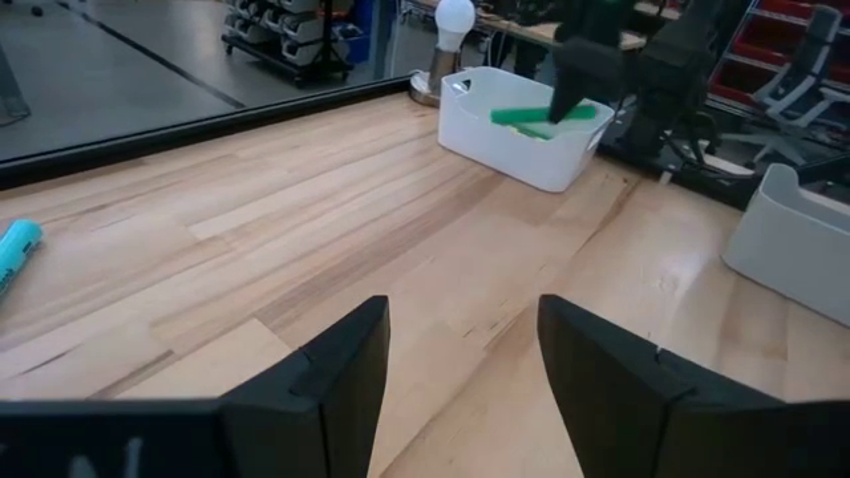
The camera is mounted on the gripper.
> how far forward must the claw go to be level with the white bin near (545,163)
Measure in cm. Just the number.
39.6
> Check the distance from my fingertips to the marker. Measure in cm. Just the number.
34.8
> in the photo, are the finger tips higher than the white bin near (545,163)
no
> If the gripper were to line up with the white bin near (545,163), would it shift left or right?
right
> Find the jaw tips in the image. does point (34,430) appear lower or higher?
lower
